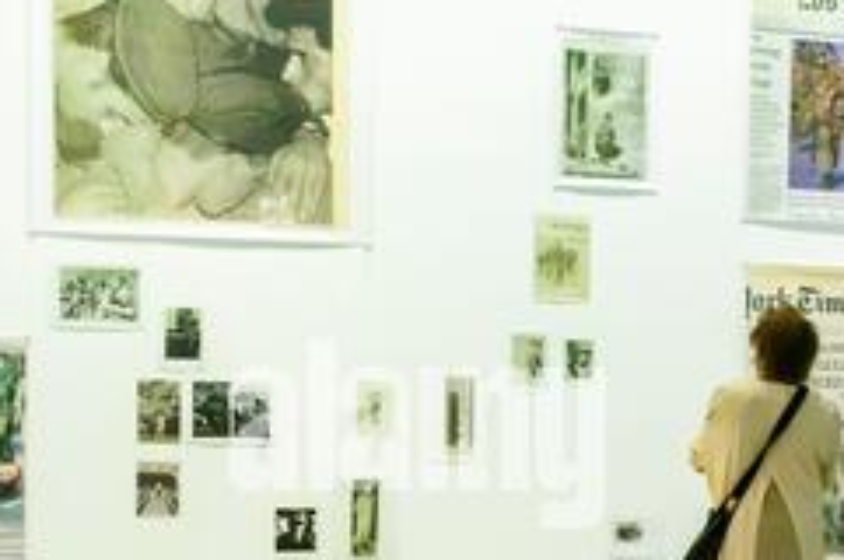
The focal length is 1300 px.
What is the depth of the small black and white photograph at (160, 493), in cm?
412.1
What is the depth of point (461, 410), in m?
4.305
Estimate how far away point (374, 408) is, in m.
4.242
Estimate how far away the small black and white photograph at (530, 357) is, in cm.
433.6
